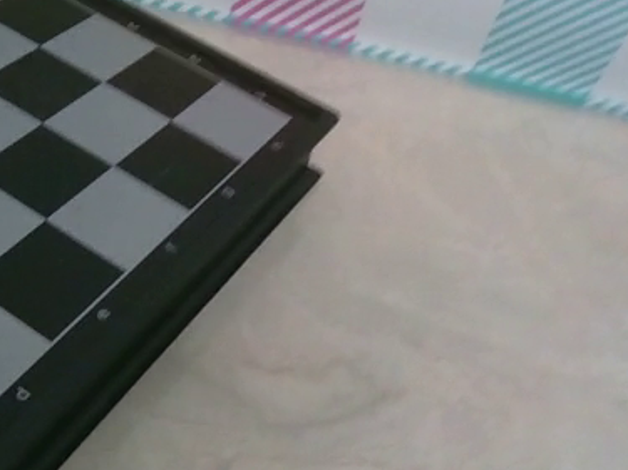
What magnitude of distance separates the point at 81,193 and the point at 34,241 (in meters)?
0.030

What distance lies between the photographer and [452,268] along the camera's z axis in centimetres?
33.8

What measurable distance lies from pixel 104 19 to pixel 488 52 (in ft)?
0.858

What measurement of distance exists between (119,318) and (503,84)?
0.353m

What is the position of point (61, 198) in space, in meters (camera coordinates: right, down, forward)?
(-0.101, -0.015, 0.261)

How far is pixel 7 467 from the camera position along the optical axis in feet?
0.653

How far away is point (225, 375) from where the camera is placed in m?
0.270

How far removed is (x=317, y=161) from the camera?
36.8 centimetres

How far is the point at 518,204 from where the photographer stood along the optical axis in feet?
1.249

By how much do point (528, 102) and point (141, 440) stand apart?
1.108ft

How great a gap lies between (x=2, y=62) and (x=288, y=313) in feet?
0.584

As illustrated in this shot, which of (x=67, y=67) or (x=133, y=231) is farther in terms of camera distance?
(x=67, y=67)

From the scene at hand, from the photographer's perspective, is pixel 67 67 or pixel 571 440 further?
pixel 67 67

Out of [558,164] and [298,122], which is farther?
[558,164]

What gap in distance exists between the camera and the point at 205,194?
0.912ft

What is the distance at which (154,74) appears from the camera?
0.323 metres

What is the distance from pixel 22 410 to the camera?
202 millimetres

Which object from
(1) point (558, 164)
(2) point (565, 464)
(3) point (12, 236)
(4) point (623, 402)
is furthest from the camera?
(1) point (558, 164)

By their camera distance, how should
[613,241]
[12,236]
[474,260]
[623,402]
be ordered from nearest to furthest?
[12,236] < [623,402] < [474,260] < [613,241]

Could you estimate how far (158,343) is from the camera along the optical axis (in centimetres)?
26.6

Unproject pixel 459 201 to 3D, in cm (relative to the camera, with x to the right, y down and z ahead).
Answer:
(8.1, -1.8, 37.2)

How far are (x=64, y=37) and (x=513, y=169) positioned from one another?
26.0cm

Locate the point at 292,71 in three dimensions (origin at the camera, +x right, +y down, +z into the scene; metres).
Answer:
(-0.014, -0.099, 0.407)
